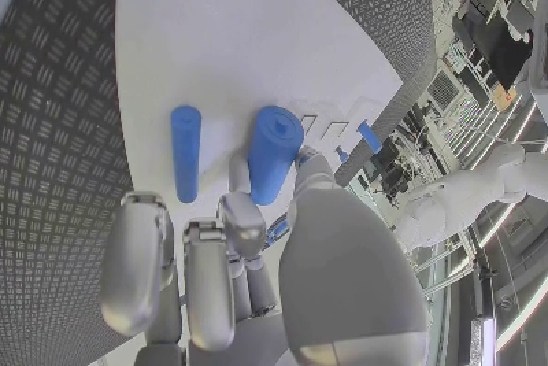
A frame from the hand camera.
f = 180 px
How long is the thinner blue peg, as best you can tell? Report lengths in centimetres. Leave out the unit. 4.6
